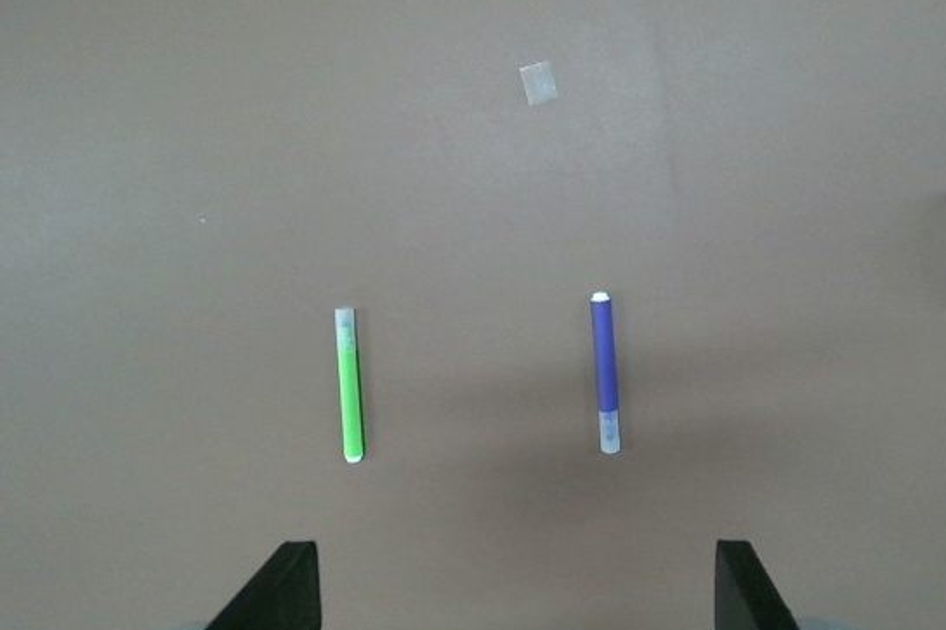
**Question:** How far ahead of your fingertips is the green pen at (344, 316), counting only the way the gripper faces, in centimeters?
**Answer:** Roughly 39.7 cm.

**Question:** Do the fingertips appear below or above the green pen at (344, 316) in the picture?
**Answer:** Below.

